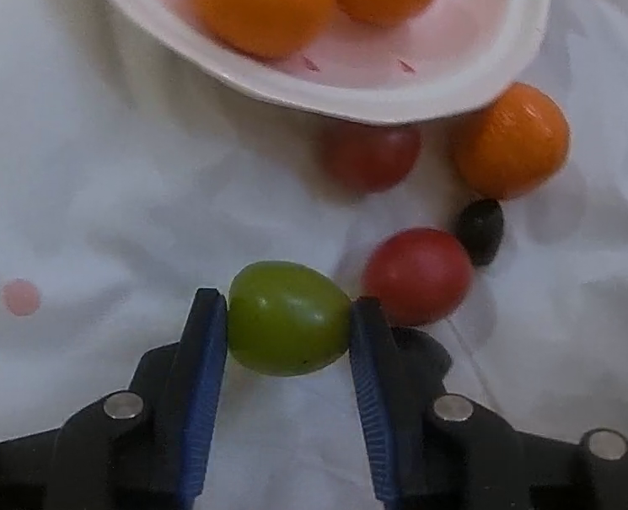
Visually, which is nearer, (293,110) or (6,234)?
(6,234)

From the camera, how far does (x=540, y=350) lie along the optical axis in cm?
18.3

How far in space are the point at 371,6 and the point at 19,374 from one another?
0.159 metres

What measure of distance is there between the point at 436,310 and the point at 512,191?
52mm

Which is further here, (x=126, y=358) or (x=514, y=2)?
(x=514, y=2)

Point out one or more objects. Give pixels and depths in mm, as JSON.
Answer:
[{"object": "smooth red tomato", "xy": [372, 153], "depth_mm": 158}, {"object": "small dark fruit", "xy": [481, 229], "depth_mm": 177}, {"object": "glossy green oval fruit", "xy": [289, 330], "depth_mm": 124}]

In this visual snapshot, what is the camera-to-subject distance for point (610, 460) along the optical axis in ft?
0.224

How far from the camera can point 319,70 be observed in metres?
0.162

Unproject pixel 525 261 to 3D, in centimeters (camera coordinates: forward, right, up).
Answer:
(19.0, 8.2, -0.4)

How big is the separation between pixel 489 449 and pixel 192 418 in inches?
1.90

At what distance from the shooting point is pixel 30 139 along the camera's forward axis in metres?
0.131

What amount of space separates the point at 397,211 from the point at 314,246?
34mm

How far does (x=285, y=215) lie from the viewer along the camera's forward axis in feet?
0.528

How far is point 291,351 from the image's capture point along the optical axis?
12.5 cm

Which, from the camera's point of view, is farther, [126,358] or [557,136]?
[557,136]

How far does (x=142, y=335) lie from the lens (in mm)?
141

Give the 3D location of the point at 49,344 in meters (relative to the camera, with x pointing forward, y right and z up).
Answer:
(0.129, -0.072, -0.027)

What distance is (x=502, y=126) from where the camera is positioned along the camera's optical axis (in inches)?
6.36
